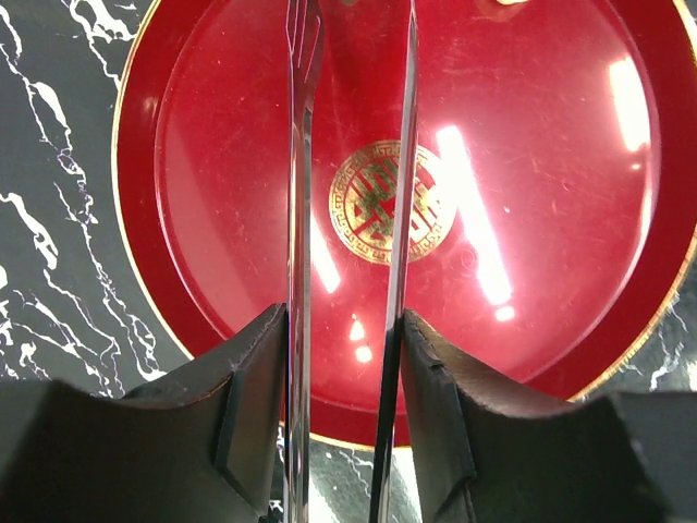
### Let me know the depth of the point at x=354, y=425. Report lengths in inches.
about 10.8 inches

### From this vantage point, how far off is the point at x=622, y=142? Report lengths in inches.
about 8.5 inches

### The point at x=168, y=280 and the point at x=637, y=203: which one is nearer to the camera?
the point at x=637, y=203

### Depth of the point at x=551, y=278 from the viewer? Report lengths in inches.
about 9.5 inches

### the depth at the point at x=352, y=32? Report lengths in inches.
about 8.4 inches

